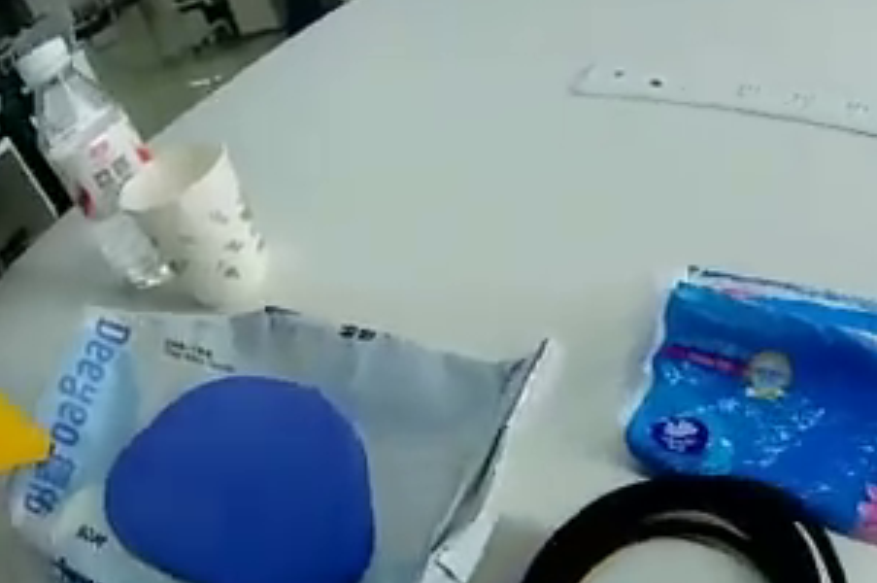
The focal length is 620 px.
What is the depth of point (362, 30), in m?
0.682
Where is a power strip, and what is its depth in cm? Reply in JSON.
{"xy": [607, 83], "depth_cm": 41.2}
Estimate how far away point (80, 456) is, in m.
0.223
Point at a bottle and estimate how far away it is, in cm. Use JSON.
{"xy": [97, 150], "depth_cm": 32.0}
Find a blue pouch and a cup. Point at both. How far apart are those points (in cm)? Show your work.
Blue pouch: at (834, 397), depth ≈ 18.4 cm
Cup: at (187, 205), depth ≈ 29.4 cm
Difference in the image plane ≈ 28.2 cm
Depth difference = 29.4 - 18.4 = 11.0 cm
Distance = √(difference in the image plane² + depth difference²) = √(28.2² + 11.0²) = 30.3 cm
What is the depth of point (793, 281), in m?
0.239
